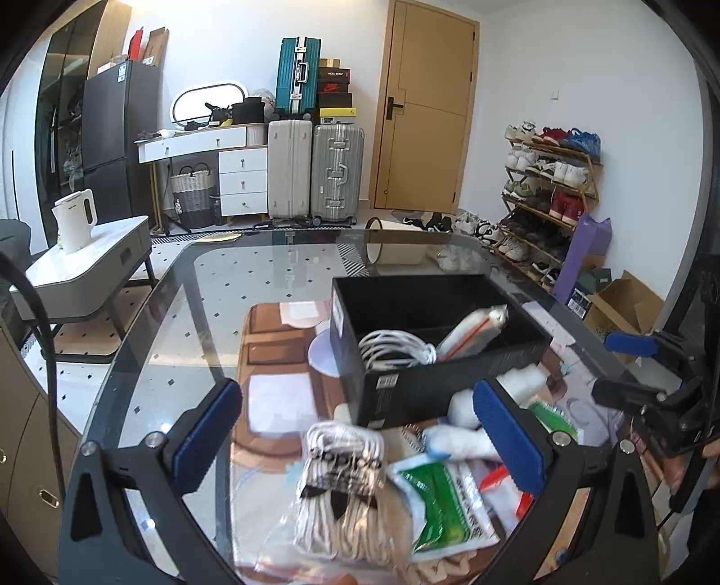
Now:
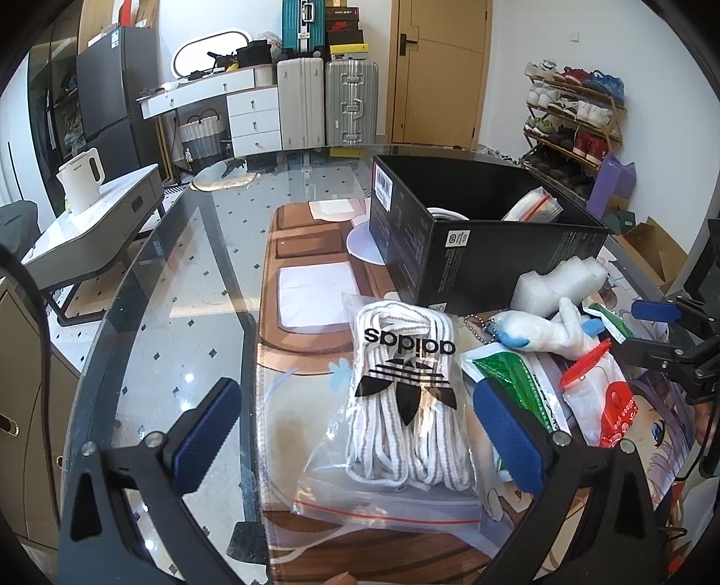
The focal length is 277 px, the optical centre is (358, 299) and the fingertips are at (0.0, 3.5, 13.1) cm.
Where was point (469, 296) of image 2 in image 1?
[408, 409]
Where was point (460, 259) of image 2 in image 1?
[392, 393]
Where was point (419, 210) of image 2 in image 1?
[355, 356]
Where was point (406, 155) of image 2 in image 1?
[367, 273]
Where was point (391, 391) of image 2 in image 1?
[327, 495]
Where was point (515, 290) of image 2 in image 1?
[450, 405]
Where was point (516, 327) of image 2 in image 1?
[440, 444]
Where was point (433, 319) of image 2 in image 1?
[367, 439]
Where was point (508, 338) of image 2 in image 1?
[433, 452]
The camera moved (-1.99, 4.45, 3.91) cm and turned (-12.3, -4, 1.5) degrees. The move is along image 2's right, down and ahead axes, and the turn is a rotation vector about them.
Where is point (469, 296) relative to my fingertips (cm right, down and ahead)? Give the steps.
In image 1: (408, 409)
Lens distortion: too large to triangulate
Estimated depth ≈ 16.6 cm
Right of the camera ≈ 7.0 cm
Down from the camera ≈ -0.2 cm
From the fingertips = (right, down, depth) − fingertips = (7.0, -0.2, 16.6) − (0.0, 3.5, 13.1) = (7.0, -3.7, 3.5) cm
Would the fingertips close on that exact spot? no
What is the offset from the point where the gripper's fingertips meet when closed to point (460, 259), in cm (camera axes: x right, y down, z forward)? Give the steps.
In image 1: (392, 393)
Lens distortion: too large to triangulate
Estimated depth ≈ 14.2 cm
Right of the camera ≈ 5.5 cm
Down from the camera ≈ -2.1 cm
From the fingertips = (right, down, depth) − fingertips = (5.5, -2.1, 14.2) − (0.0, 3.5, 13.1) = (5.5, -5.6, 1.1) cm
Would the fingertips close on that exact spot? no
